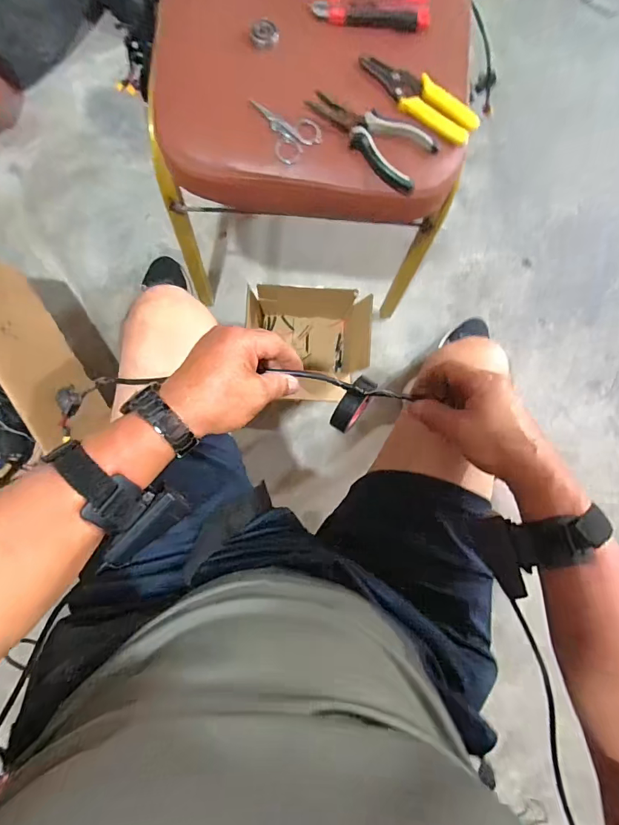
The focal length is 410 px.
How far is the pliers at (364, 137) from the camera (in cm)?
47.0
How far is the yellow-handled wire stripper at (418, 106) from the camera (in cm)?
48.4
